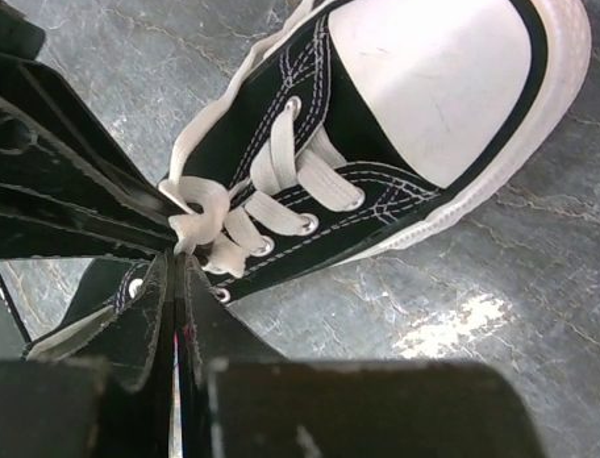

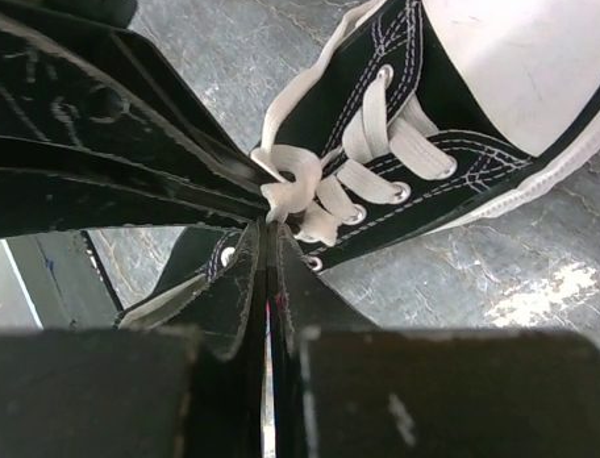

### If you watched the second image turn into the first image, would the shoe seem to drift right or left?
Left.

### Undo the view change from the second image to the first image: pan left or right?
Left.

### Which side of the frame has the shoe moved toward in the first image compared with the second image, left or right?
Left.

